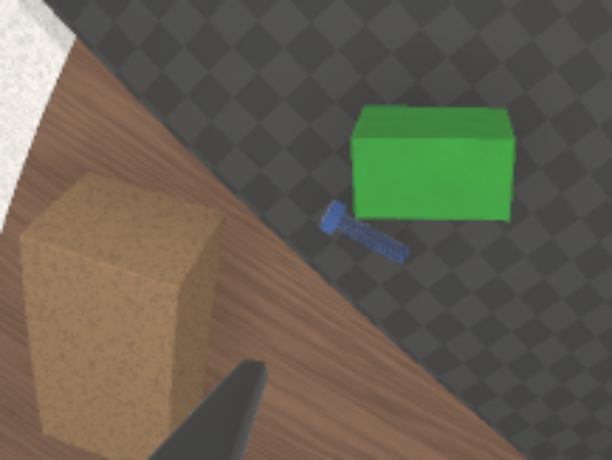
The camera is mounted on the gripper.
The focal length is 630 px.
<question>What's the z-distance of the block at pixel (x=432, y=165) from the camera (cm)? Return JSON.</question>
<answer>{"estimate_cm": 24.4}</answer>
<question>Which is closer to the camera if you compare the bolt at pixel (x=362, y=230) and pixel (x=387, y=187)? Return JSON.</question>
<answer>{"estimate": "pixel (x=387, y=187)"}</answer>
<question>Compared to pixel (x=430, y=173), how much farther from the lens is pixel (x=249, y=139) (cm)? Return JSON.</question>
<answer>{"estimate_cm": 5.7}</answer>
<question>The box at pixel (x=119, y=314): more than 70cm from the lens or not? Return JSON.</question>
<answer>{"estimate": false}</answer>
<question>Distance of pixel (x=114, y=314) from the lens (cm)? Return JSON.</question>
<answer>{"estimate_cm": 28.1}</answer>
